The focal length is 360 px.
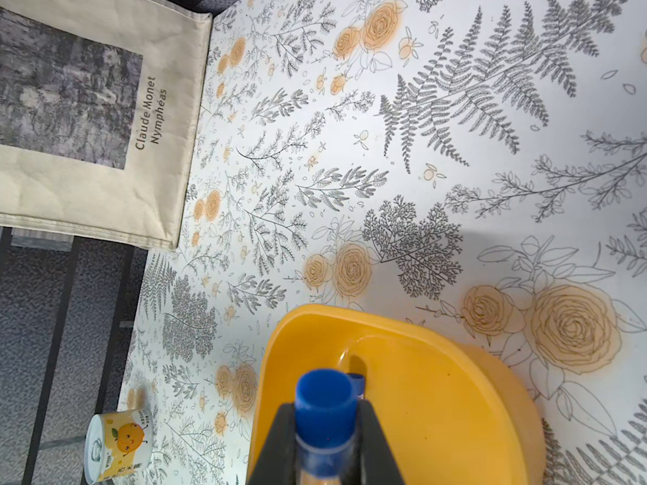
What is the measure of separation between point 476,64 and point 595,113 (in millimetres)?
79

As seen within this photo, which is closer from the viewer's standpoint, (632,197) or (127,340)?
(632,197)

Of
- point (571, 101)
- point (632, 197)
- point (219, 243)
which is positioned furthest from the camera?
point (219, 243)

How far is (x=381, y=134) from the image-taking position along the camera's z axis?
0.283 m

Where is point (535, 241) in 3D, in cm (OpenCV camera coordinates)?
(11.5, -0.1, 19.8)

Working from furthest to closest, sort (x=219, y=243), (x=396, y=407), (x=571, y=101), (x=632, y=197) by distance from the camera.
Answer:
(x=219, y=243) > (x=396, y=407) > (x=571, y=101) > (x=632, y=197)

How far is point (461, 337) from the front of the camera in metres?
0.221

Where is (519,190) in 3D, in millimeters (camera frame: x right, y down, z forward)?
(112, -29, 206)

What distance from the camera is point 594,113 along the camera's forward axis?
185mm

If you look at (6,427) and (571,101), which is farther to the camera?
(6,427)

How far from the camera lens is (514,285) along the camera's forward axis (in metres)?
0.203

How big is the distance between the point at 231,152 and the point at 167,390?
303 millimetres

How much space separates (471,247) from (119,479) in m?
0.616

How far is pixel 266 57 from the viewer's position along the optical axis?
0.425m

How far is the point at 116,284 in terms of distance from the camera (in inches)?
25.95

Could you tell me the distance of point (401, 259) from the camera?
25.7 centimetres

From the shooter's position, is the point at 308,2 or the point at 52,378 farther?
the point at 52,378

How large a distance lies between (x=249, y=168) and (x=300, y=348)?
9.22 inches

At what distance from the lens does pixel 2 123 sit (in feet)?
1.415

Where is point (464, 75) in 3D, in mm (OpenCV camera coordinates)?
(95, -106, 238)

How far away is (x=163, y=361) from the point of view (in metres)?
0.511

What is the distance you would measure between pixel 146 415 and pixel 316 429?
525mm

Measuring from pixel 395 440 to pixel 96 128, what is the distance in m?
0.507
